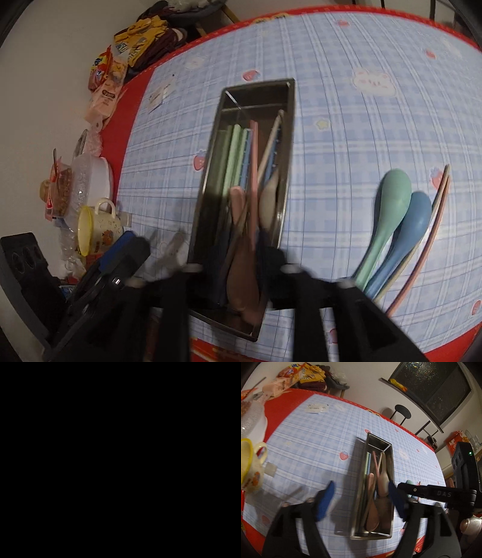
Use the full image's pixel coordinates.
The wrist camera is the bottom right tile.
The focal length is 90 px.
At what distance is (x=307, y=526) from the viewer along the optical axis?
4.6 centimetres

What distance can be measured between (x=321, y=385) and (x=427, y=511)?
2.622 feet

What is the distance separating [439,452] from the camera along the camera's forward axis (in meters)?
1.533

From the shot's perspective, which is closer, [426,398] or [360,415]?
[360,415]

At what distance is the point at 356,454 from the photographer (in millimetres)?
275

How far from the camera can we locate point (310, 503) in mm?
71

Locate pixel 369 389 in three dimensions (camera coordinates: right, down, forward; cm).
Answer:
(9.2, -86.5, 92.3)

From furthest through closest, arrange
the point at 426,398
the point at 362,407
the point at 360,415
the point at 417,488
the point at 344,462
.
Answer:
the point at 426,398, the point at 362,407, the point at 360,415, the point at 344,462, the point at 417,488

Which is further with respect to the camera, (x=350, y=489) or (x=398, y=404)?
(x=398, y=404)

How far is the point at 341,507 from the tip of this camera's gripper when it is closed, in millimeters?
98

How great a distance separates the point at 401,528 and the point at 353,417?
1.463 feet

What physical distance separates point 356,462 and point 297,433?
19.6 cm

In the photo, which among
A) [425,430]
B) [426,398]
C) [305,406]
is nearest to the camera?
[305,406]

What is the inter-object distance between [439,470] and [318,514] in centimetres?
84.3

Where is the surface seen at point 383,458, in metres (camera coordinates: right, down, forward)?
(0.072, 0.001, 0.295)

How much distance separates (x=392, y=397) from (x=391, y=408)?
16.6 cm

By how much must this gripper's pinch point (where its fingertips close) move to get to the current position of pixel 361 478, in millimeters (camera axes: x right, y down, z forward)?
(0, 7, 63)

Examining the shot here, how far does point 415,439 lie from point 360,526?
2.066ft

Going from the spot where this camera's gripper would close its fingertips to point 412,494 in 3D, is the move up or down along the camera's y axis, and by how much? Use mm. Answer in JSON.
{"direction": "down", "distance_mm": 26}

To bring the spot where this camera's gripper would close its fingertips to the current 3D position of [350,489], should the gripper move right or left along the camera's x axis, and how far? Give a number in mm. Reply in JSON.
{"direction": "left", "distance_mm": 26}

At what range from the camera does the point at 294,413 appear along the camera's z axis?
24.6cm

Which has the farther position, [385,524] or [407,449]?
[407,449]

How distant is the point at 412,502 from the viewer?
0.076 meters

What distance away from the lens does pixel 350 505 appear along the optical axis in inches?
7.50

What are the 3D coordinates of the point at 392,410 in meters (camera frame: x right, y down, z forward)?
(0.445, -0.702, 1.149)

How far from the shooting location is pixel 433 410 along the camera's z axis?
1.106 m

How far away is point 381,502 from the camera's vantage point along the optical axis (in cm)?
22.1
